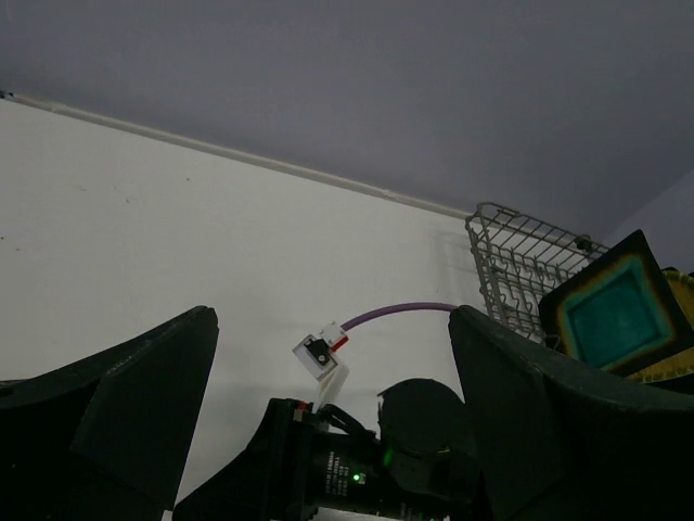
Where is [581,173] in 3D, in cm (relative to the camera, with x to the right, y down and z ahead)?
(45.8, -18.5, 83.2)

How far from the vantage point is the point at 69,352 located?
15.90 inches

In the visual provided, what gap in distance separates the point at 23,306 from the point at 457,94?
0.64m

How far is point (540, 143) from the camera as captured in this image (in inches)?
30.12

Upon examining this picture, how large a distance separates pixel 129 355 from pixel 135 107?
25.69 inches

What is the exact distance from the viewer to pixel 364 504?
1.034 ft

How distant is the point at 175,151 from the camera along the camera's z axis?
629 mm

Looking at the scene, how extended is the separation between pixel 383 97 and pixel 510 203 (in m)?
0.38

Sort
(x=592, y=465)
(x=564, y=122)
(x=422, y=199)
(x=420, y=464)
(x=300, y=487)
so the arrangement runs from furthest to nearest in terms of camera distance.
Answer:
(x=422, y=199) > (x=564, y=122) > (x=300, y=487) > (x=420, y=464) > (x=592, y=465)

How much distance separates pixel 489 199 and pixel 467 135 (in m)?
0.18

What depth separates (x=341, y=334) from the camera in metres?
0.37

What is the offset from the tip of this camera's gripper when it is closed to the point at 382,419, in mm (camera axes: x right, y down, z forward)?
(27, 83, 125)

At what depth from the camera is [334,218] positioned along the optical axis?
2.233ft

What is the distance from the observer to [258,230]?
0.60m

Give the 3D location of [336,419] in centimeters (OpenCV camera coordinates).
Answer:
(-1.1, 12.7, 35.1)

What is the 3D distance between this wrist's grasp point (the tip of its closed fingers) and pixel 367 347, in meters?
0.41

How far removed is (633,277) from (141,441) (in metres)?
0.67

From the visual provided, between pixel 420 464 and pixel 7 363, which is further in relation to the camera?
pixel 7 363

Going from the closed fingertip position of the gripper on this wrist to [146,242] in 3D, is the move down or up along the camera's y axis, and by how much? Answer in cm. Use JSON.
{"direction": "up", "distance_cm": 4.6}

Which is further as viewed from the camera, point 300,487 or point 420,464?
point 300,487

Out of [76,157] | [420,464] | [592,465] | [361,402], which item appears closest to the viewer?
[592,465]

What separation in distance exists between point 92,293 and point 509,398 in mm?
468

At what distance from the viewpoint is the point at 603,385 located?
77 mm

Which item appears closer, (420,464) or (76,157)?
(420,464)

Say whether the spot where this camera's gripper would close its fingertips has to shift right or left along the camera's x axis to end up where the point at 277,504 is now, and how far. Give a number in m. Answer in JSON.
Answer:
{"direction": "left", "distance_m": 0.047}

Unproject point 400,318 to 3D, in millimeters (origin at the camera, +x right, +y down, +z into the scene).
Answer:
(72, 74, 607)

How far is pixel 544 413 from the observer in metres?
0.08
